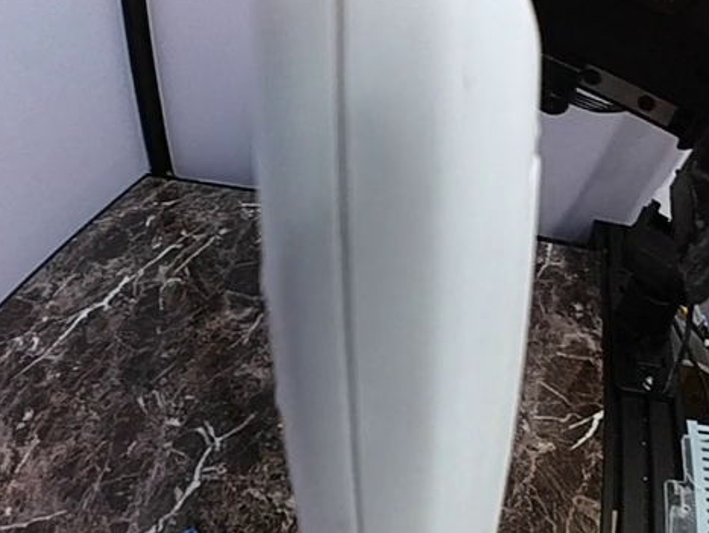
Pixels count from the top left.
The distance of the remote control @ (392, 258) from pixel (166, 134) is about 93.0 centimetres.
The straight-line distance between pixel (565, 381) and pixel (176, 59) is 73.3 centimetres.
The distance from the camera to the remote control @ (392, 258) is 3.5 centimetres.
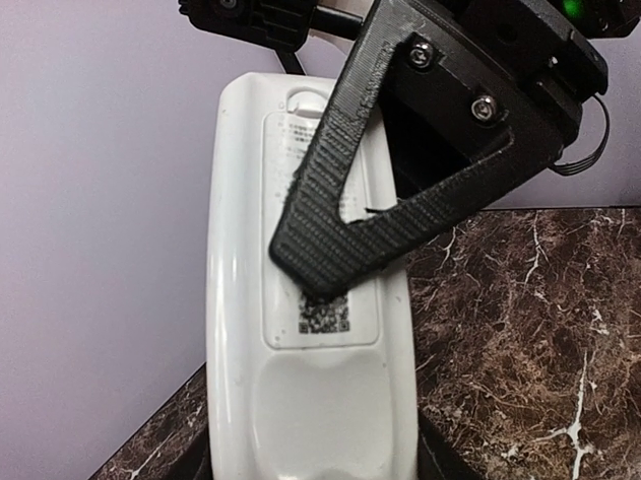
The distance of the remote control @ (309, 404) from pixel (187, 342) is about 63.2 centimetres.
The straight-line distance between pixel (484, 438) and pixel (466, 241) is 37.6 centimetres.
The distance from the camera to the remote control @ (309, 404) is 6.6 centimetres.
